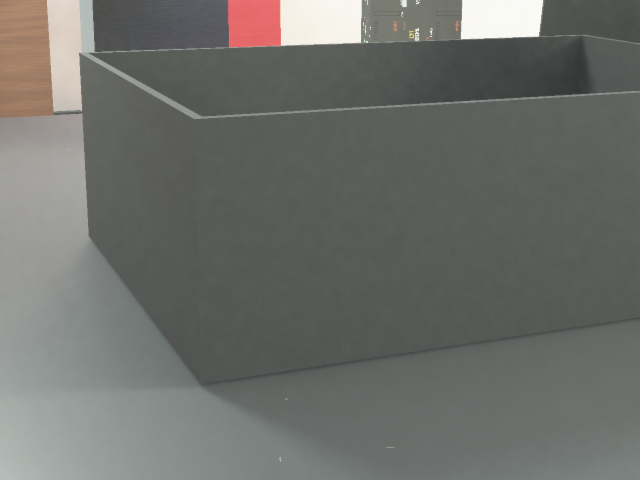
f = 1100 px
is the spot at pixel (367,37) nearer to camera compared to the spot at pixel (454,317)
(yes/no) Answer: No
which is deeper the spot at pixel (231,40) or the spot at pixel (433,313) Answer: The spot at pixel (231,40)
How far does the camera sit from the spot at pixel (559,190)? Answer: 0.540 m
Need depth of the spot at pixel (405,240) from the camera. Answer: 0.514 m
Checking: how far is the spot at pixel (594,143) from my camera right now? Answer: 0.541 m
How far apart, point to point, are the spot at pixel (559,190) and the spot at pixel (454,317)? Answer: 0.081 m
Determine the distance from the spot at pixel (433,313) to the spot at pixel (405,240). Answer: 0.042 m
